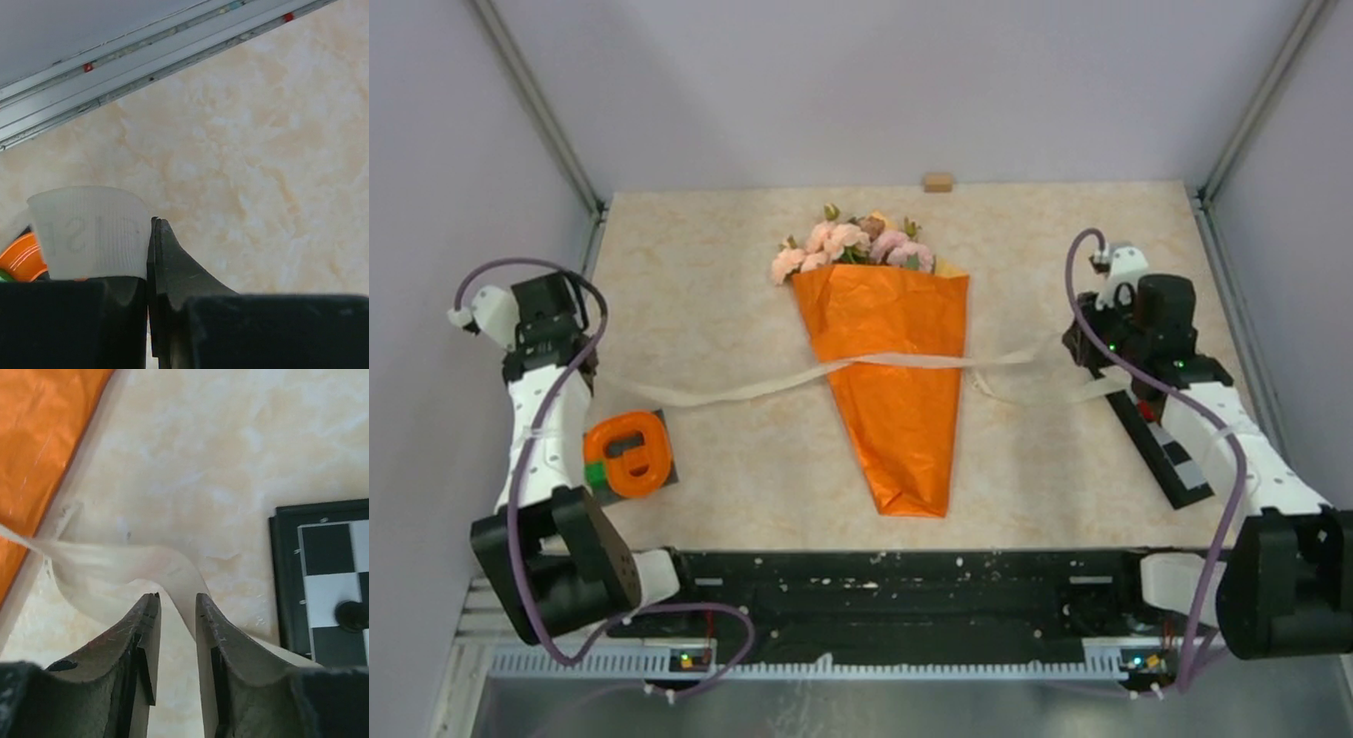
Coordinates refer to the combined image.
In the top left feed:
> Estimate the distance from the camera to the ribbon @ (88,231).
10.5 cm
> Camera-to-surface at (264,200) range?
32.6 cm
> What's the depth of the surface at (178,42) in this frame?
31.4 cm
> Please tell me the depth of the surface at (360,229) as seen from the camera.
36.0 cm
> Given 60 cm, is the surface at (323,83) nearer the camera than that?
Yes
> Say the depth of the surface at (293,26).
33.0 cm
